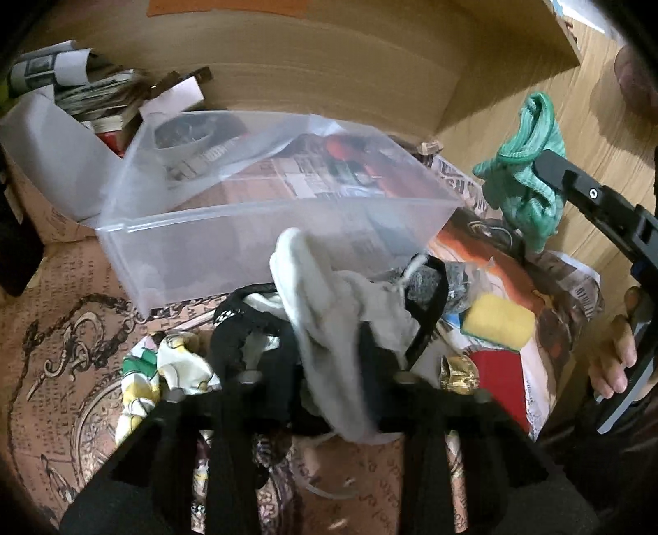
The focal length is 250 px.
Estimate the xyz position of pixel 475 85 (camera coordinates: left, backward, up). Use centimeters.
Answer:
(-26.7, -31.4, 32.9)

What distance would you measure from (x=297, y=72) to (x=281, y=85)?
2.9 cm

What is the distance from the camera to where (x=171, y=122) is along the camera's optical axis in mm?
171

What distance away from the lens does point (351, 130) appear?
10.60 inches

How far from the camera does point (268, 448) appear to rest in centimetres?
10.2

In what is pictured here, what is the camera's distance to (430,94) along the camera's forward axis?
1.187ft

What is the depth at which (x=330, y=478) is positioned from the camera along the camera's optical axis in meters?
0.098

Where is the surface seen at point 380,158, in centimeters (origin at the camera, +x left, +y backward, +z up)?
(-6.1, -27.8, 12.8)

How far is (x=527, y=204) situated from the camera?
0.110m

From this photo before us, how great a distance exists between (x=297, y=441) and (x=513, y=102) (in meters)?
0.501

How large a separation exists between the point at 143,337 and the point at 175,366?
4.5 centimetres

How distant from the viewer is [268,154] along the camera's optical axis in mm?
287

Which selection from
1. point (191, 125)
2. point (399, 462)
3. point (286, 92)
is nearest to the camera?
point (399, 462)

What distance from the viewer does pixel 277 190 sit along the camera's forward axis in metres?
0.254

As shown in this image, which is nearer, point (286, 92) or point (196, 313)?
point (196, 313)

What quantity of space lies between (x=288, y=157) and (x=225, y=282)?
214 millimetres

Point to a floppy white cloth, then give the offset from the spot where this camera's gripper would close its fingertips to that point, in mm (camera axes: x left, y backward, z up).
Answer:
(329, 329), offset (0, 23, 7)

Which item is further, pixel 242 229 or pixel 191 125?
pixel 191 125

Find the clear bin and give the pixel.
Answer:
[263,229]
